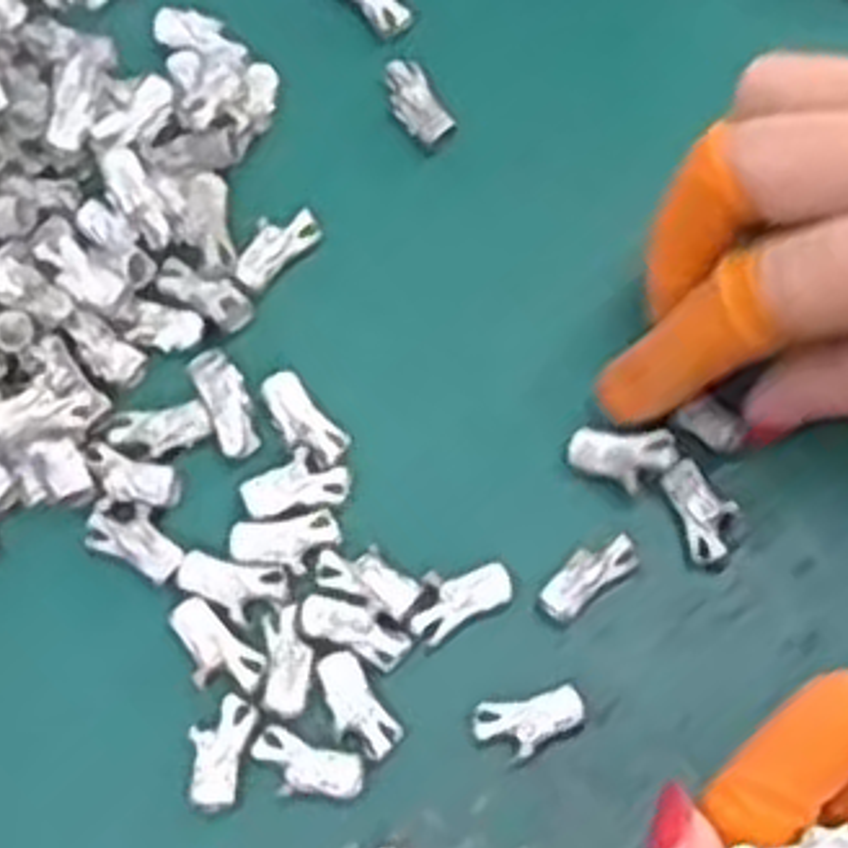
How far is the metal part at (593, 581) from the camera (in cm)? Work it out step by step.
Edges: (542, 611), (631, 539)
Real size ≈ 2.4 cm
Size in pixels = √((631 - 542)² + (611 - 539)²) = 114 px
Focal length ≈ 1620 px
Distance = focal length × real size / size in pixels = 1620 × 2.4 / 114 = 34.1 cm
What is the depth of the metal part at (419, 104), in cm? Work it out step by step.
Edges: (388, 62), (439, 144)
Real size ≈ 2.2 cm
Size in pixels = √((439 - 388)² + (144 - 62)²) = 97 px
Distance = focal length × real size / size in pixels = 1620 × 2.2 / 97 = 36.7 cm
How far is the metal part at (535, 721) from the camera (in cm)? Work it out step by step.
Edges: (472, 736), (586, 710)
Real size ≈ 2.4 cm
Size in pixels = √((586 - 472)² + (736 - 710)²) = 117 px
Distance = focal length × real size / size in pixels = 1620 × 2.4 / 117 = 33.2 cm
